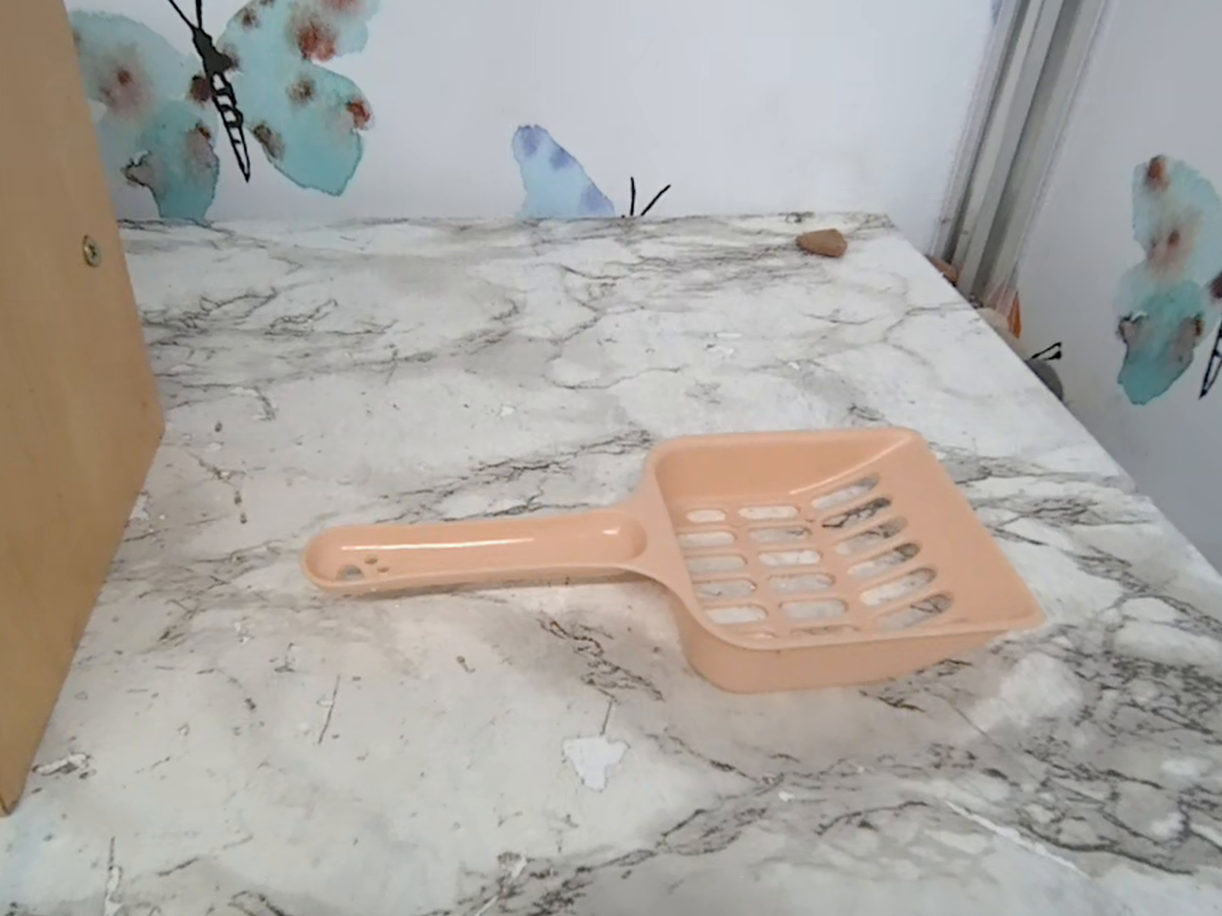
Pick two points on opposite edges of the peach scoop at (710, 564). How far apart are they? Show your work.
True size ≈ 19.3 cm
Opposite edges: (311, 580), (1003, 553)
Size in pixels = √((1003 − 311)² + (580 − 553)²) = 693 px
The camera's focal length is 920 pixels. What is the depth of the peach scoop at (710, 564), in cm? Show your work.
Depth = focal length × true size / size in pixels = 920 × 19.3 / 693 = 25.6 cm
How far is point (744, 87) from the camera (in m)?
0.46
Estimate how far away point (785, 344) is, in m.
0.40
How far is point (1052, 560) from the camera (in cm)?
30.0
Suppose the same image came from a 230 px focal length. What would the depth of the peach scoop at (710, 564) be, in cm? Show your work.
Depth = focal length × true size / size in pixels = 230 × 19.3 / 693 = 6.4 cm
